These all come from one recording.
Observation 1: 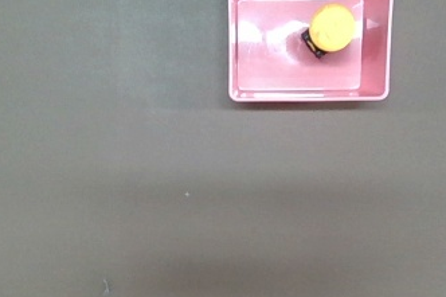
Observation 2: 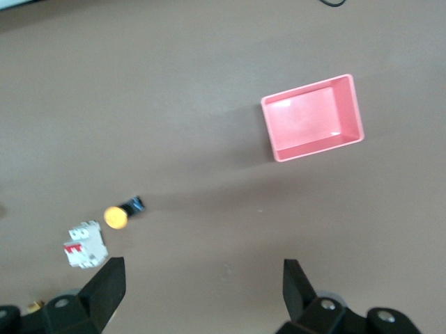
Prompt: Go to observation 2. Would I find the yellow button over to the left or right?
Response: left

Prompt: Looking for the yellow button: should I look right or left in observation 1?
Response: right

